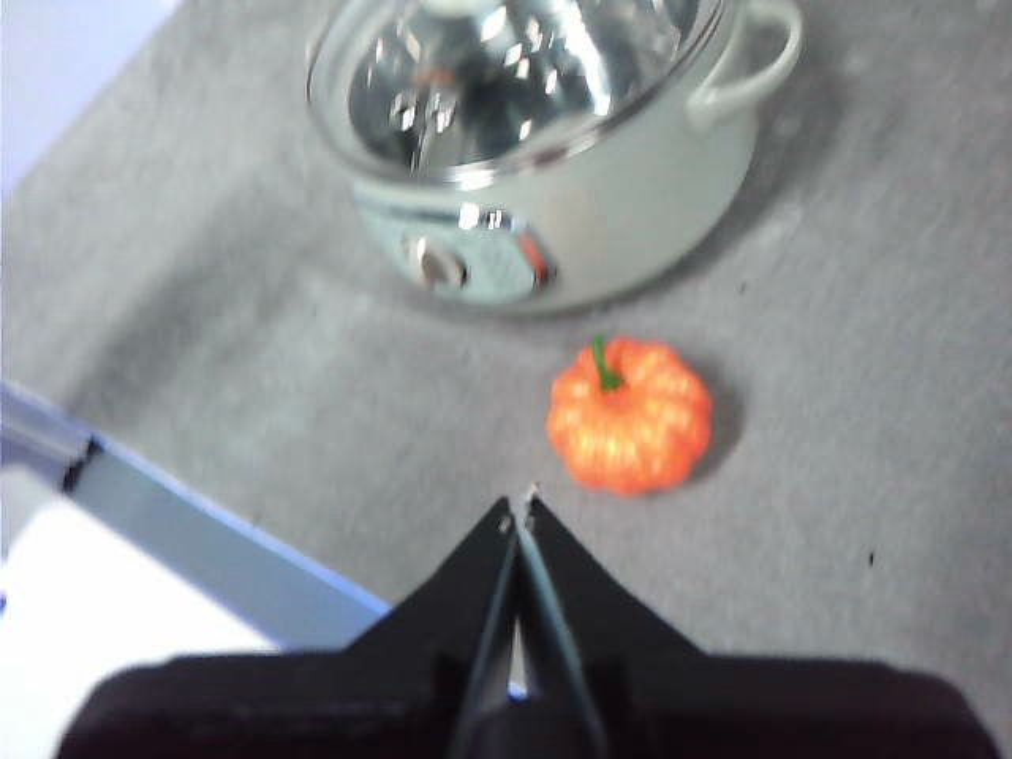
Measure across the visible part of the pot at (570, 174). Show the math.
Actual span ≈ 23.6 cm
Edge pixels: (331, 158), (751, 158)
Span in pixels = 751 - 331 = 420 px
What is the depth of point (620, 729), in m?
0.062
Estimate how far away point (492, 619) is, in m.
0.090
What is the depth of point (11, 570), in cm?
48.8
